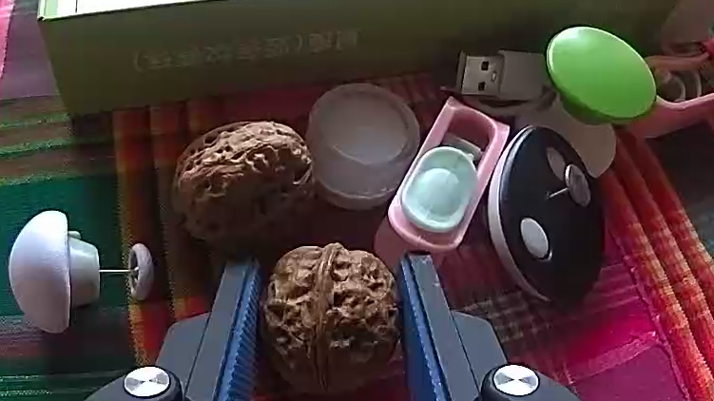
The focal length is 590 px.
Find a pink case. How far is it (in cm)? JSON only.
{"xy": [445, 188], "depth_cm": 12.6}
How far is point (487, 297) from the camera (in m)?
0.13
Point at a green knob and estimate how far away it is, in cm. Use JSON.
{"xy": [599, 74], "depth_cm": 14.2}
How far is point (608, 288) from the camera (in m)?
0.14
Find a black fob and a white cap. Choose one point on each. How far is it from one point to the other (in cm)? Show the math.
Black fob: pixel (545, 217), depth ≈ 12.6 cm
White cap: pixel (361, 141), depth ≈ 13.6 cm
Gap in the image plane ≈ 4.5 cm
Depth gap = 13.6 - 12.6 = 1.0 cm
Distance = √(gap in the image plane² + depth gap²) = √(4.5² + 1.0²) = 4.6 cm
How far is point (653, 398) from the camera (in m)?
0.12
